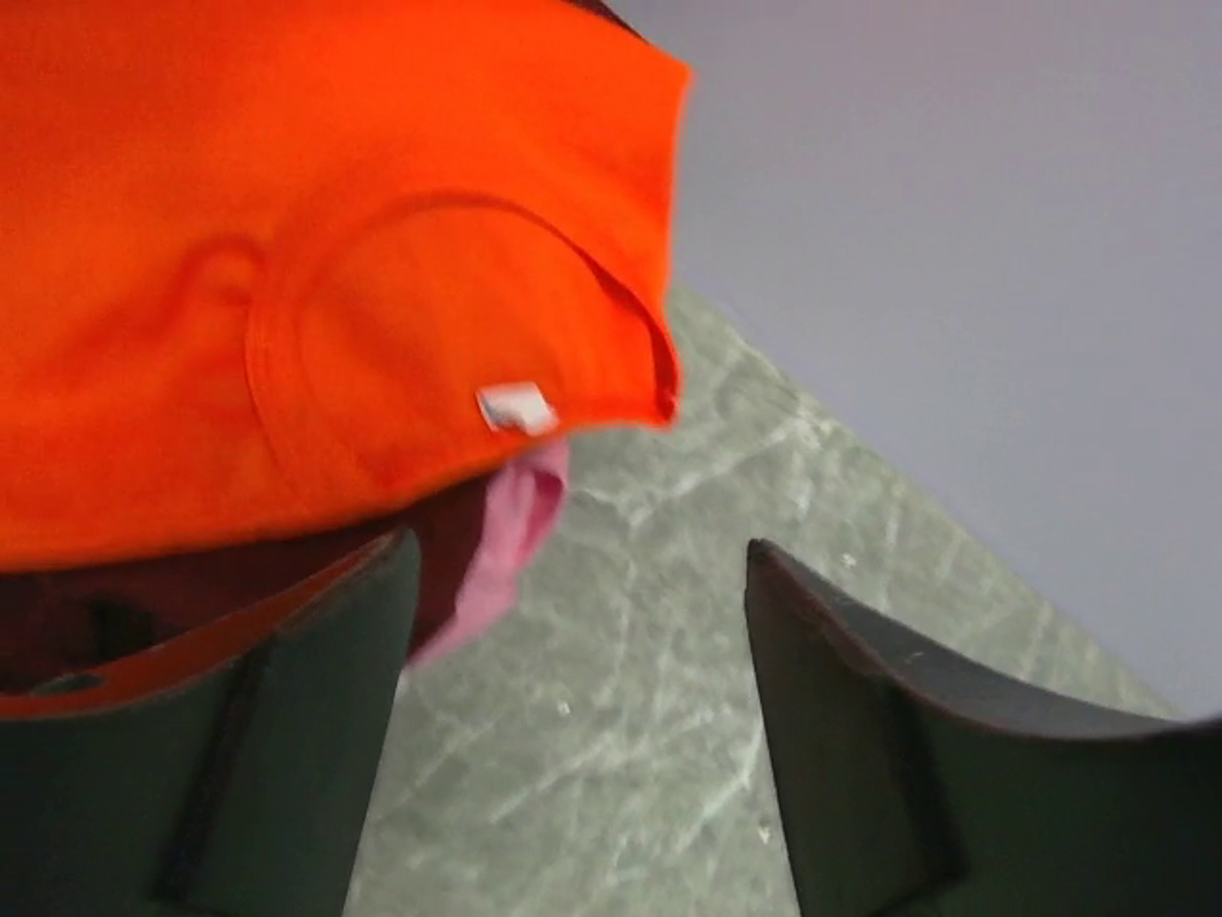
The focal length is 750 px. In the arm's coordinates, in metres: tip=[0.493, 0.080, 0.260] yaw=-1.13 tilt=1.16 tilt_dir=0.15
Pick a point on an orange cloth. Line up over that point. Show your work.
Orange cloth: pixel (298, 224)
Spot straight below the gripper: (307, 580)
Offset right in the picture ≈ -0.047 m
Offset up in the picture ≈ 0.086 m
Picture right, in the arm's axes = (cos(yaw), sin(yaw)) = (cos(-1.13), sin(-1.13)) = (0.427, -0.904)
Picture up, in the arm's axes = (-sin(yaw), cos(yaw)) = (0.904, 0.427)
Move = offset right × picture right + offset up × picture up = -0.047 × (0.427, -0.904) + 0.086 × (0.904, 0.427) = (0.058, 0.079) m
New position = tip + move = (0.493, 0.080) + (0.058, 0.079) = (0.551, 0.159) m
Length of the move = √(0.058² + 0.079²) = 0.098 m
Lined up before the move (within 0.02 m)? 0.098 ≥ 0.02, so no
